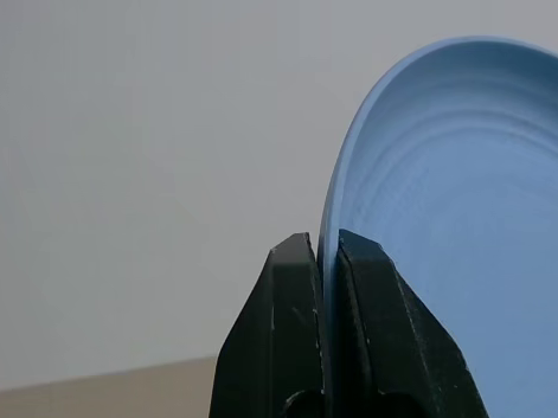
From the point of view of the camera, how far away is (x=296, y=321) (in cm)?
6.8

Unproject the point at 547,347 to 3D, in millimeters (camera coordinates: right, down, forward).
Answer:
(78, 40, 135)

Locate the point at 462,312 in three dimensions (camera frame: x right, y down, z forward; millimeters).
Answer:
(50, 28, 127)

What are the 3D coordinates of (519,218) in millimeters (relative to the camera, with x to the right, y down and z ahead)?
(78, 3, 152)

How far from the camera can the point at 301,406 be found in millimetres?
61

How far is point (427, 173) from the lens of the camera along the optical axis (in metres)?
0.141

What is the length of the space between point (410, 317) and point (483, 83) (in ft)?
0.380

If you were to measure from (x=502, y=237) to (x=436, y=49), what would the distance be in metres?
0.061

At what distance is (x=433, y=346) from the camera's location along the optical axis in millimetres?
67

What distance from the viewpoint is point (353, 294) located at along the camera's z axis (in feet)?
0.239

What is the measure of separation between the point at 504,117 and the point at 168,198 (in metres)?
0.396

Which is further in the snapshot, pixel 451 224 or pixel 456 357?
pixel 451 224

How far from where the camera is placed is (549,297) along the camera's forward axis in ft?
0.471

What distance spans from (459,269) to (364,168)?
0.132ft

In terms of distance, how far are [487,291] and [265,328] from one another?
3.53 inches

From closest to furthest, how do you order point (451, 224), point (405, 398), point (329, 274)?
point (405, 398) < point (329, 274) < point (451, 224)

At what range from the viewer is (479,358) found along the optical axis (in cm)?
12.2

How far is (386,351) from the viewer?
6.4 centimetres

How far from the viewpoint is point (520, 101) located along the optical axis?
0.544 feet

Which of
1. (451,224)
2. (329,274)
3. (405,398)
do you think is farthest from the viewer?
(451,224)

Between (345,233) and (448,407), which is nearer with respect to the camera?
(448,407)

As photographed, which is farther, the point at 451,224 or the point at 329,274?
the point at 451,224
